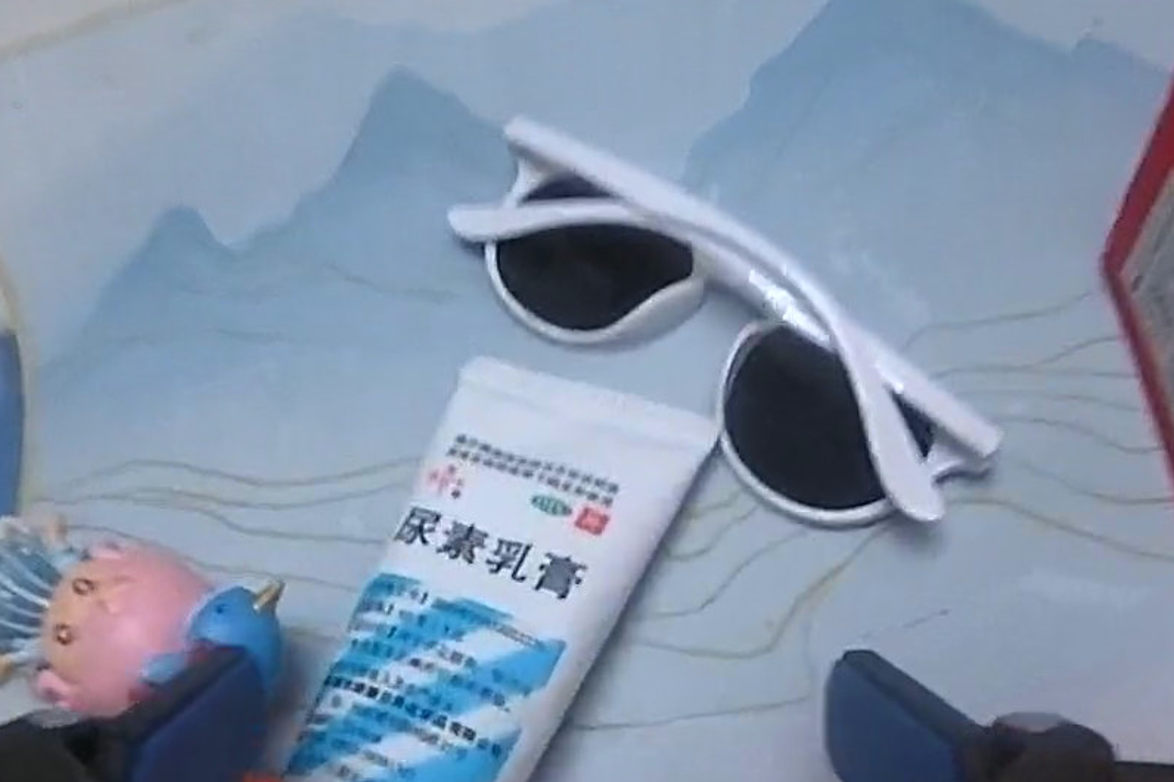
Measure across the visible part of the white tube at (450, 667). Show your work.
Actual size ~ 4.0 cm
Opposite edges: (350, 622), (561, 718)
Size in the image = sqrt((561 - 350)**2 + (718 - 622)**2) = 232 px
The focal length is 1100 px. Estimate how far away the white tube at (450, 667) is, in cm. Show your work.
Distance = focal length * actual size / size in the image = 1100 * 4.0 / 232 = 19.0 cm
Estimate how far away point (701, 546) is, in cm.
21.2
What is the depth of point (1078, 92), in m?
0.259
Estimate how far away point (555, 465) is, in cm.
20.6
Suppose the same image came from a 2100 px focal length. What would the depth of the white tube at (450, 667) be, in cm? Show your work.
Distance = focal length * actual size / size in the image = 2100 * 4.0 / 232 = 36.2 cm
